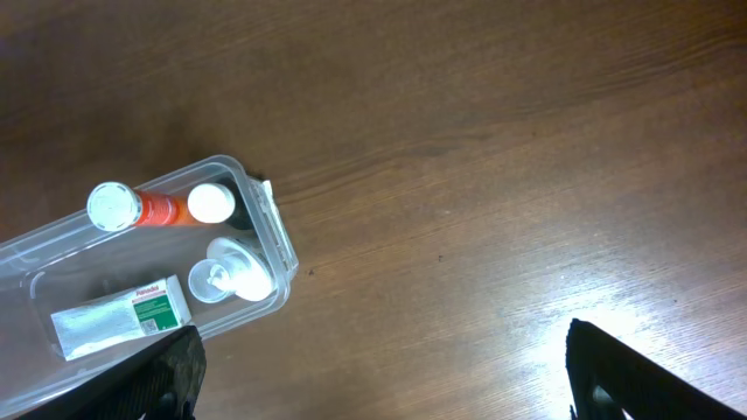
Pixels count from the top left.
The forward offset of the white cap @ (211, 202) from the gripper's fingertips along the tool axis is 186 millimeters.
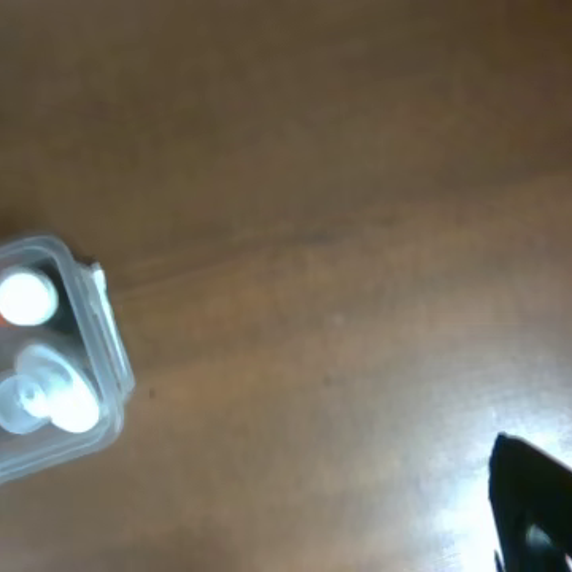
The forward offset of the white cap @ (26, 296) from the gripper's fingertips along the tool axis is 189 millimeters.
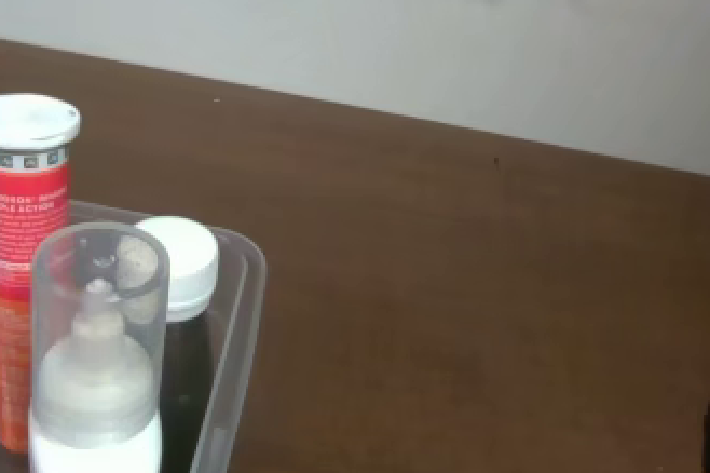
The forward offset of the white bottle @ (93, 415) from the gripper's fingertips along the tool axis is 49 millimeters.
